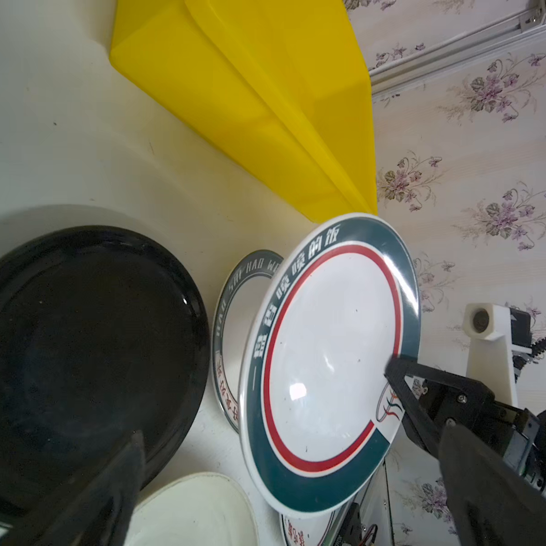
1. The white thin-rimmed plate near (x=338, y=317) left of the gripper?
Nope
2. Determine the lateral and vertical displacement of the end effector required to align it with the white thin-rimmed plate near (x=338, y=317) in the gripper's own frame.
Go 3.2 centimetres to the right and 3.5 centimetres down.
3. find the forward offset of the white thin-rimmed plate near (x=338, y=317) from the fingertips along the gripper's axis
11.4 centimetres in the pointing direction.
